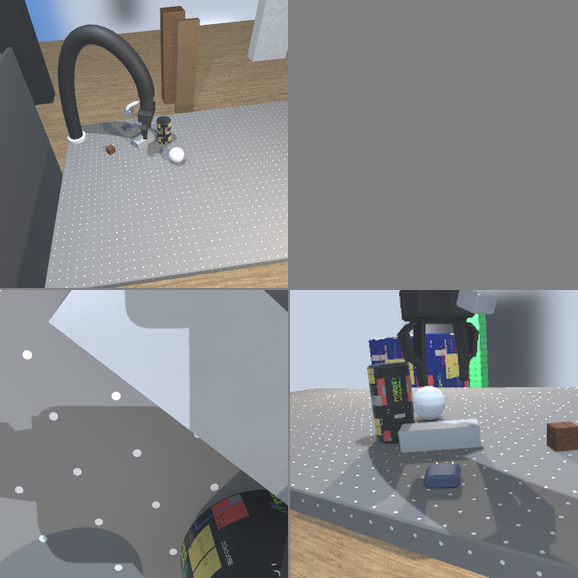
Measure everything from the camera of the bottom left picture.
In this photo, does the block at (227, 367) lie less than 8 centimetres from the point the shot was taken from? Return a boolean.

False

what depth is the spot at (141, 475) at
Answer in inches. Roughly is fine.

8

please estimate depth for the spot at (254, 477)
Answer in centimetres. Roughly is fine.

17

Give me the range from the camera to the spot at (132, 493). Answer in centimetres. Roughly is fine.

21

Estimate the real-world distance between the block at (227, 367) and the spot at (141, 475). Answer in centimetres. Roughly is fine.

7

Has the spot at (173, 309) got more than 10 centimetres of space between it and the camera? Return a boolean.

True

